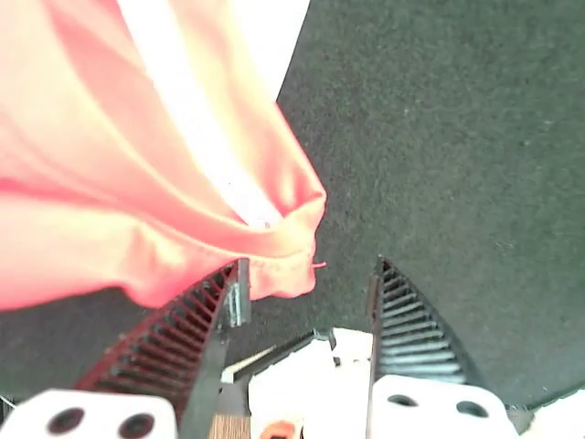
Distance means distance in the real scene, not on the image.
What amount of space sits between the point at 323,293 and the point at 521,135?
0.354ft

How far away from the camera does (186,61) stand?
0.138 m

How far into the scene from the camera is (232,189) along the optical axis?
0.530ft

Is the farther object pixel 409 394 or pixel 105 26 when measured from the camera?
pixel 105 26

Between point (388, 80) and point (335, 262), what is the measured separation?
8.3 centimetres

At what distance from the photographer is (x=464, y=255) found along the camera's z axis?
0.641 ft

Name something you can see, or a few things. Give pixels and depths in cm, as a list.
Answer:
- red shirt (165, 210): 15.1 cm

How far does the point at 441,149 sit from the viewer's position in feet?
0.542

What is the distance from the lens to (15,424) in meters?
0.066

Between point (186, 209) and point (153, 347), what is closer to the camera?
point (153, 347)

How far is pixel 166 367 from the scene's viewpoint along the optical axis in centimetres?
8.6

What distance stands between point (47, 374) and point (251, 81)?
0.188 meters

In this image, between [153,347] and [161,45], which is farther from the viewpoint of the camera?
[161,45]

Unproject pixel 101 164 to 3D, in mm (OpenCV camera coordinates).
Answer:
(-62, -17, 142)

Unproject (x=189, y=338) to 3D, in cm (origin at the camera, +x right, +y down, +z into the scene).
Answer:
(-2.1, 2.9, 9.5)

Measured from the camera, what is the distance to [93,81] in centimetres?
13.6

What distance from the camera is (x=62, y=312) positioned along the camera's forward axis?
7.71 inches

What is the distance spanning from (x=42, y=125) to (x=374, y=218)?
0.426 feet
